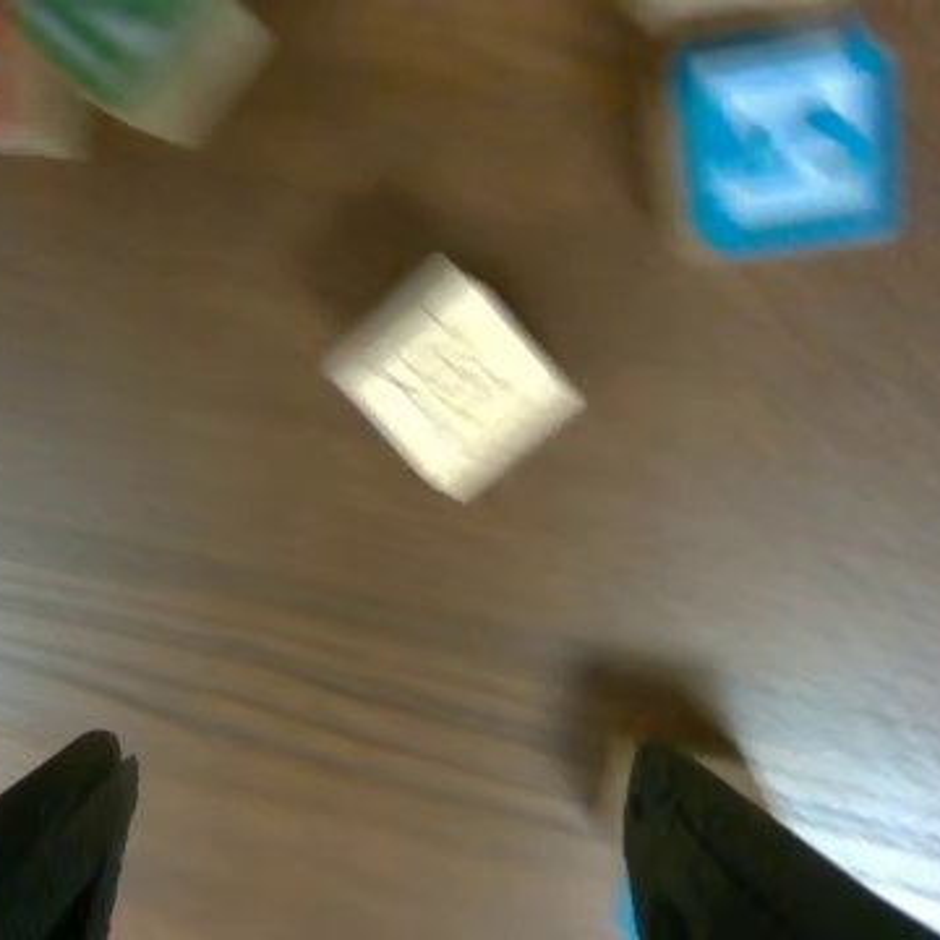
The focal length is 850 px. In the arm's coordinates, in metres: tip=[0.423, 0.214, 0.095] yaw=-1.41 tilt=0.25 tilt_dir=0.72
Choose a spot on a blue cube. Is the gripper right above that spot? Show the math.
Blue cube: pixel (787, 92)
Going straight down, the gripper lands at: (434, 527)
Offset right in the picture: about 0.058 m
Offset up in the picture: about 0.085 m
Picture right, in the arm's axes = (cos(yaw), sin(yaw)) = (cos(-1.41), sin(-1.41)) = (0.160, -0.987)
Picture up, in the arm's axes = (-sin(yaw), cos(yaw)) = (0.987, 0.160)
Move = offset right * picture right + offset up * picture up = 0.058 * (0.160, -0.987) + 0.085 * (0.987, 0.160) = (0.093, -0.044) m
Target = tip + move = (0.423, 0.214) + (0.093, -0.044) = (0.516, 0.170) m
Distance to move = sqrt(0.093^2 + (-0.044)^2) = 0.103 m
Lined up (within 0.02 m)? 0.103 >= 0.02, so no
